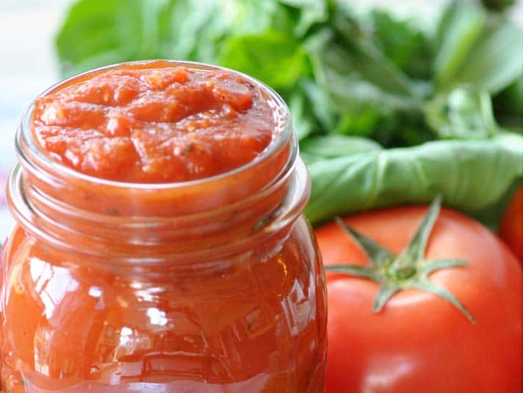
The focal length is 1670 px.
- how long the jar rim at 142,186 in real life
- 6.3 centimetres.
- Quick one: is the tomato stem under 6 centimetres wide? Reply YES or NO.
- YES.
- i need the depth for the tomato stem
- 48.0 centimetres.
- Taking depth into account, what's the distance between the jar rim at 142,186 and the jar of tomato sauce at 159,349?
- 3.8 centimetres.
